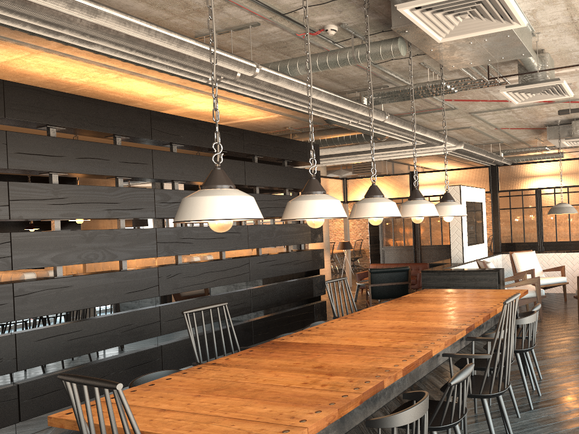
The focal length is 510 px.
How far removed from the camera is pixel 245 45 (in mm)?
4694

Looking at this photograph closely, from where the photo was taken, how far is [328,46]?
15.1 ft

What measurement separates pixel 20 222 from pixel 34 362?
6.66m

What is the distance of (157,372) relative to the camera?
3.23 m

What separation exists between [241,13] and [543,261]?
7.62 m

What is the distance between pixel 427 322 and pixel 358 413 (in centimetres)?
147

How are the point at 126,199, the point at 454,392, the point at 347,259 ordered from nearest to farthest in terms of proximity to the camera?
the point at 454,392
the point at 126,199
the point at 347,259

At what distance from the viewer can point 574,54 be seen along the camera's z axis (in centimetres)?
440

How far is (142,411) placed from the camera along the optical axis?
2347 mm

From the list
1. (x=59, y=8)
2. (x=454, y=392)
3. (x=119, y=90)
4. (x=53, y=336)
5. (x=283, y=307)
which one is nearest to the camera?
(x=454, y=392)

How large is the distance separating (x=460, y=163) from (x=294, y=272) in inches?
307

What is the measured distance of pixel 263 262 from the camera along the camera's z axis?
6.72 metres

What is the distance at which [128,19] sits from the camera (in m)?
3.36

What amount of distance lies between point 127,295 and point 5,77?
2.46 m

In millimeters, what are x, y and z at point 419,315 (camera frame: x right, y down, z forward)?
(976, 766, 3803)

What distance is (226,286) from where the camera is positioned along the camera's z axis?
20.7 feet

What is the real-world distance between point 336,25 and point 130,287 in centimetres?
308

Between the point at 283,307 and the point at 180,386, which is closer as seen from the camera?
the point at 180,386

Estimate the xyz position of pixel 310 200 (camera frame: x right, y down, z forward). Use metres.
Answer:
(0.11, -0.08, 2.77)

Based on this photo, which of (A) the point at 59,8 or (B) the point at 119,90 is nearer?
(A) the point at 59,8

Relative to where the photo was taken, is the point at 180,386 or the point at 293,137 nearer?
the point at 180,386

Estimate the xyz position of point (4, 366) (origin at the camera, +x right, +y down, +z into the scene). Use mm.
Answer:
(-2011, 1118, 4588)

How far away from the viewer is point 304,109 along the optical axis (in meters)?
5.42
